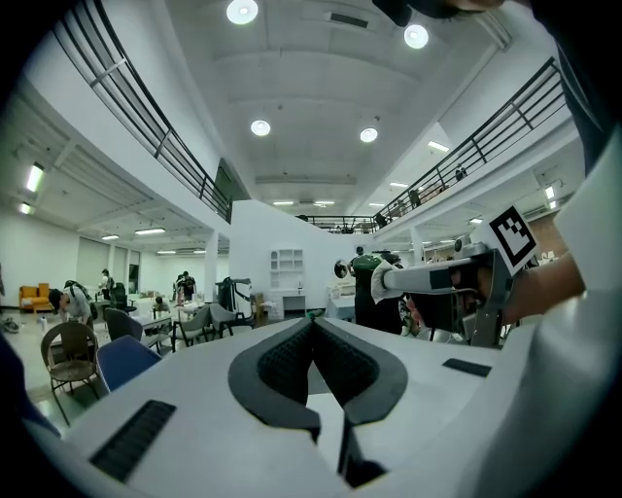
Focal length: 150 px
> How far back from the lens is the spot at pixel (224, 298)?
a) 11.83m
b) 5.83m
c) 1.41m
d) 2.87m
d)
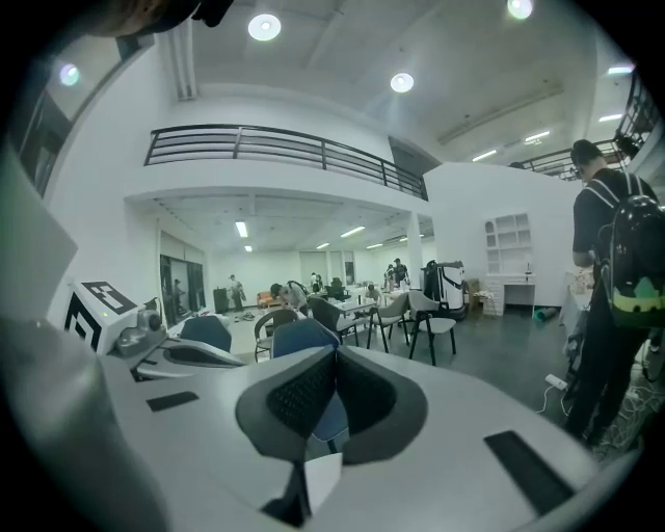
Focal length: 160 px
> How far back from the lens is the spot at pixel (324, 274)?
a) 13.73m
b) 8.19m
b)
